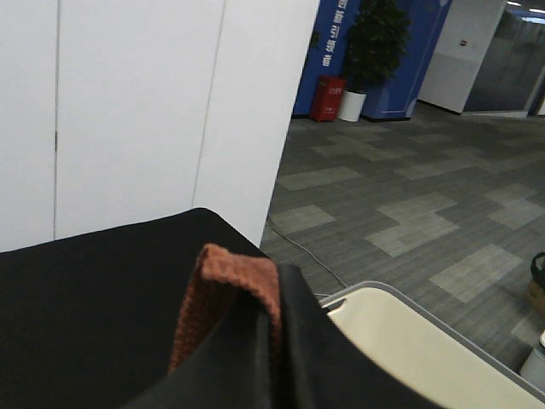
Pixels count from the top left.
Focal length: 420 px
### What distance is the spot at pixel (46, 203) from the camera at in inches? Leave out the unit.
39.1

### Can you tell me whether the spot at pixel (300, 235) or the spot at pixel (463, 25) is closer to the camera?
spot at pixel (300, 235)

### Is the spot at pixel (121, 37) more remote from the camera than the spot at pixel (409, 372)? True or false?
True

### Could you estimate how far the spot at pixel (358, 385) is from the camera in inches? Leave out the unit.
2.5

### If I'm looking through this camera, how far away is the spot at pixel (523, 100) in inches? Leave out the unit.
311.0

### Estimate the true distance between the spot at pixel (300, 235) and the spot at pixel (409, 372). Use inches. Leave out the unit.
78.6

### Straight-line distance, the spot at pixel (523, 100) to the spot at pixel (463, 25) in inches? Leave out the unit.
91.1

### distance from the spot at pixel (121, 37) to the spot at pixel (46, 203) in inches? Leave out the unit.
16.6

